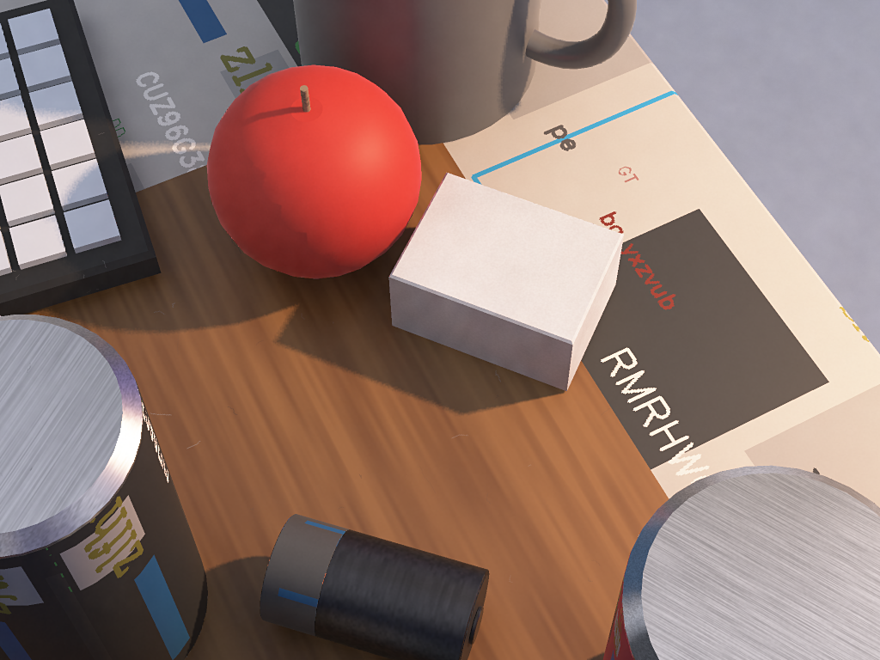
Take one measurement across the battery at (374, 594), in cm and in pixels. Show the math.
Real span ≈ 6.3 cm
Edges: (268, 564), (479, 625)
Span in pixels = sqrt((479 - 268)^2 + (625 - 564)^2) = 220 px
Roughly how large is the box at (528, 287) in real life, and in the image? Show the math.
Real span ≈ 6.8 cm
Edges: (408, 242), (601, 315)
Span in pixels = sqrt((601 - 408)^2 + (315 - 242)^2) = 206 px
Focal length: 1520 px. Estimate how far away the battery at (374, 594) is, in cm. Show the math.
Depth = focal length * real span / span in pixels = 1520 * 6.3 / 220 = 43.5 cm
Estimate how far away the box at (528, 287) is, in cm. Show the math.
Depth = focal length * real span / span in pixels = 1520 * 6.8 / 206 = 50.2 cm
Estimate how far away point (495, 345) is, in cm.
50.0
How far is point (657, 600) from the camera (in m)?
0.35
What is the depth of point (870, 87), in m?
1.71
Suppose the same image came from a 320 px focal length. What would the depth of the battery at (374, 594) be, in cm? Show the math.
Depth = focal length * real span / span in pixels = 320 * 6.3 / 220 = 9.2 cm
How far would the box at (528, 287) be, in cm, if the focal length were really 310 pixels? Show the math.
Depth = focal length * real span / span in pixels = 310 * 6.8 / 206 = 10.2 cm
